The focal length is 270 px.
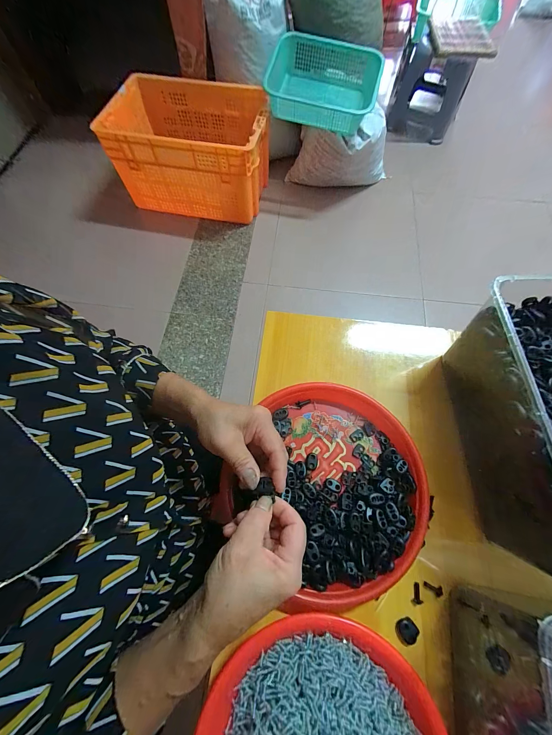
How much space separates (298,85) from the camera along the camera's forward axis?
1.11m

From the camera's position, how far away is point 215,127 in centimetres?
121.8

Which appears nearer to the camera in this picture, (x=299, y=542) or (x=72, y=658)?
(x=72, y=658)

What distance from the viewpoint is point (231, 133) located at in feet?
4.04

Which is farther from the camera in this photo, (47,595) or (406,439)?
(406,439)

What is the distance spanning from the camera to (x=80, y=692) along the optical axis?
183mm

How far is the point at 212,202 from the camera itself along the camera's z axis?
1157mm

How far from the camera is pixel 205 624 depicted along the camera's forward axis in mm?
203

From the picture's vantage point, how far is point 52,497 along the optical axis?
184 mm

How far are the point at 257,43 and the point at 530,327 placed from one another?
4.597 feet

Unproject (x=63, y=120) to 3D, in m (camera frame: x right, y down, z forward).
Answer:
(-1.077, -1.254, 1.388)

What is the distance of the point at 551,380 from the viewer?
1.025ft

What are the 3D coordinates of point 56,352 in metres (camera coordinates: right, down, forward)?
(-0.182, -0.013, 0.227)

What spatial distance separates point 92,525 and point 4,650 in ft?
0.22

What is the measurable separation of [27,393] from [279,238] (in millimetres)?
1335

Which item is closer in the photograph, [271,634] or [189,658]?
[189,658]

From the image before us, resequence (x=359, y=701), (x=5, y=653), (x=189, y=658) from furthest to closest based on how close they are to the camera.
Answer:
(x=359, y=701) > (x=189, y=658) > (x=5, y=653)

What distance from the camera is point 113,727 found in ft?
0.69

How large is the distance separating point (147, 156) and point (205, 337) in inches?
27.78

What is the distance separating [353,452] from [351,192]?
56.83 inches

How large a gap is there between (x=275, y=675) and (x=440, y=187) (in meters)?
2.20

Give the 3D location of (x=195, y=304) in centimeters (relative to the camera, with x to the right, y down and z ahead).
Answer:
(-31.4, -24.3, 106.2)

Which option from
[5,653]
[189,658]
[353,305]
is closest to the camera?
[5,653]
